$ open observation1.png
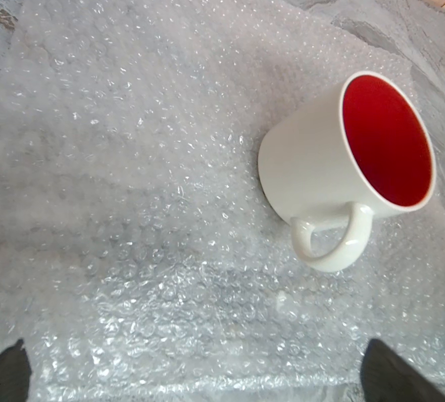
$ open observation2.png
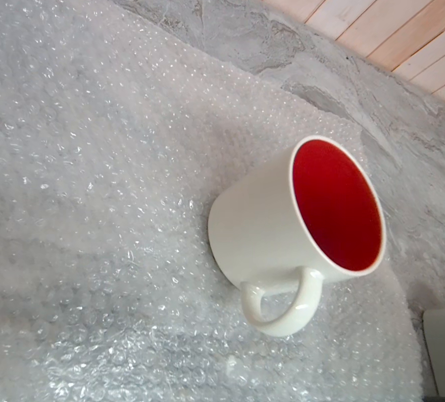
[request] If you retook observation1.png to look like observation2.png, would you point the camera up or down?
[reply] up
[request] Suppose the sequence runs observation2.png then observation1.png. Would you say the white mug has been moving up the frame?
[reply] yes
